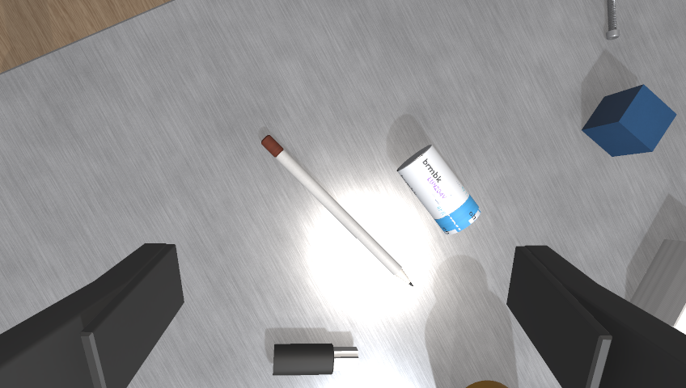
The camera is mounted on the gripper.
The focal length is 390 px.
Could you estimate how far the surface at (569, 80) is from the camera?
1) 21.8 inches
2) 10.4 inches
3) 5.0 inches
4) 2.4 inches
2

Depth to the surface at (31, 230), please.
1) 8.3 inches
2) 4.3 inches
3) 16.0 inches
1

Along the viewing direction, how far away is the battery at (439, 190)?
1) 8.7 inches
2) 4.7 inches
1

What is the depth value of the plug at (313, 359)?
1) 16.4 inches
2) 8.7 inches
2

